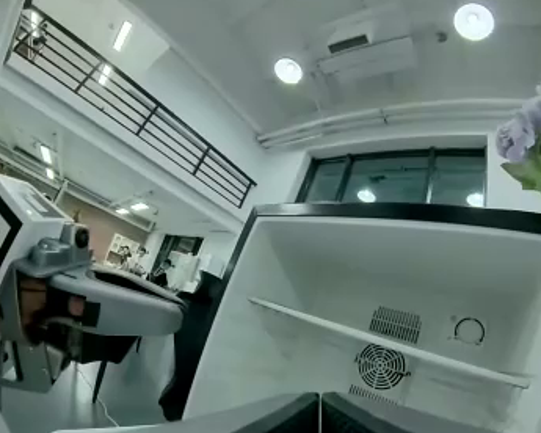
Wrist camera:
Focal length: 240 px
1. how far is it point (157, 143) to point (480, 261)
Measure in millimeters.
Around 4909mm
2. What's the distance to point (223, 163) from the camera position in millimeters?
Around 5200mm
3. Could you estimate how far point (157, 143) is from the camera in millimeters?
Around 4317mm
